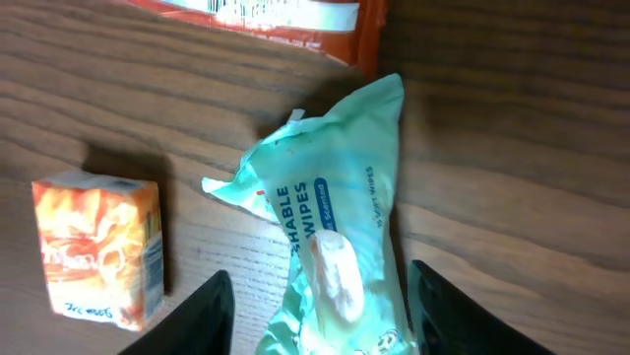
Prompt: If the robot shifts sideways to the camera's left, does it go away from or toward the orange packet located at <96, 210>?
Response: toward

Prompt: Suppose this picture is shown in an ordinary, unmirrored preview. Does the wipes pack located at <313, 181> appear on the right or left side of the orange packet located at <96, 210>?
Response: right

